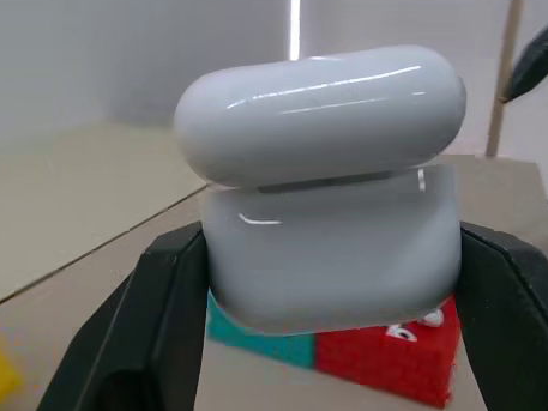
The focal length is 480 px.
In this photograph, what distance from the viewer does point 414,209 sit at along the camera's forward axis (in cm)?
8.5

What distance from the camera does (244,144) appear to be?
0.077 metres

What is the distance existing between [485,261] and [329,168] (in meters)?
0.031

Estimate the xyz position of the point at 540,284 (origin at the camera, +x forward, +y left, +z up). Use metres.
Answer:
(0.068, -0.039, -0.012)

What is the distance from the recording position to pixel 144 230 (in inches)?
17.95

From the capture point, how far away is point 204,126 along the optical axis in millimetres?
77

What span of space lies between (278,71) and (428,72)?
25 millimetres

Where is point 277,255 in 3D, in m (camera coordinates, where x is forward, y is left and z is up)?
(0.088, -0.001, -0.009)

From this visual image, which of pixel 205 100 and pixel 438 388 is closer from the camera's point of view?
pixel 205 100

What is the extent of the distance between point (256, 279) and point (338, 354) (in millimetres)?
177

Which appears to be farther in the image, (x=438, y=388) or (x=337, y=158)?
(x=438, y=388)

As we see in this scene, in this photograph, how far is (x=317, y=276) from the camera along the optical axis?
0.087 m

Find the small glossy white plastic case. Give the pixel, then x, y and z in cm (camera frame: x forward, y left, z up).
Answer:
(325,224), at (8.7, -0.9, -0.4)

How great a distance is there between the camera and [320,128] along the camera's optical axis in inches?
3.03

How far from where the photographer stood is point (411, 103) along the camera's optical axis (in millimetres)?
76

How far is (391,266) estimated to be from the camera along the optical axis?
86 millimetres
